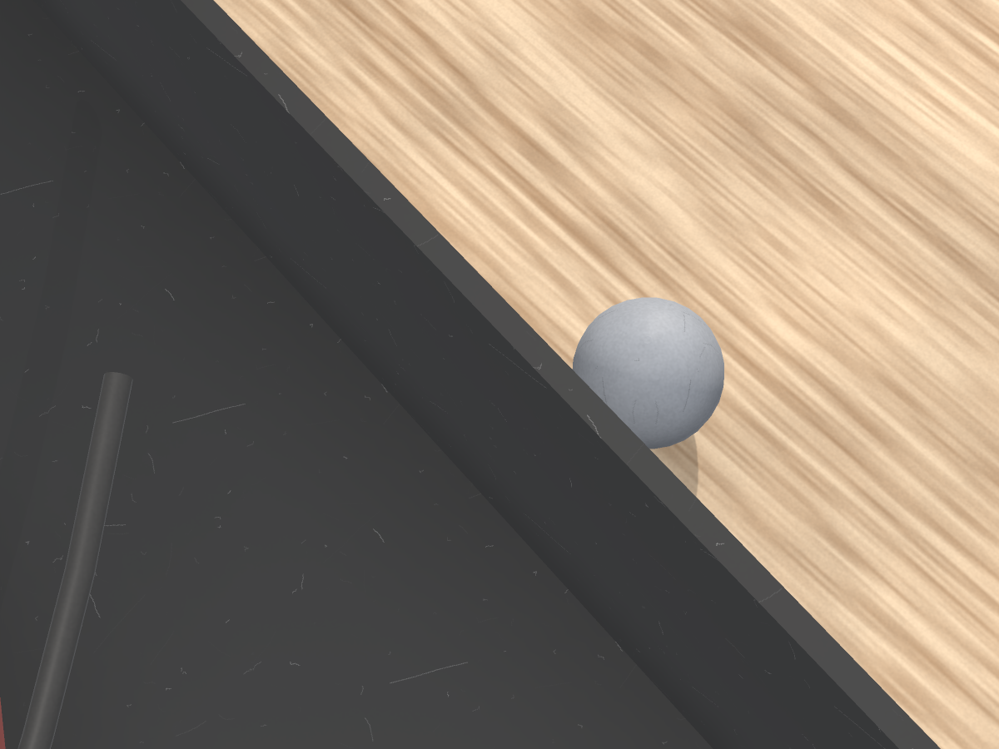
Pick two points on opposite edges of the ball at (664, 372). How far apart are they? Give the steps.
Real size ≈ 3.3 cm
Edges: (605, 311), (709, 418)
Size in the image = √((709 − 605)² + (418 − 311)²) = 149 px
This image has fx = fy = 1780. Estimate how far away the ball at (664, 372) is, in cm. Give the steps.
Depth = focal length × real size ÷ size in the image = 1780 × 3.3 ÷ 149 = 39.4 cm
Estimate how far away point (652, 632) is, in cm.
35.0
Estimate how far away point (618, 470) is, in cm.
28.7
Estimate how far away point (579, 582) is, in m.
0.378
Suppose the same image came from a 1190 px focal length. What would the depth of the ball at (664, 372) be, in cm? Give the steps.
Depth = focal length × real size ÷ size in the image = 1190 × 3.3 ÷ 149 = 26.4 cm
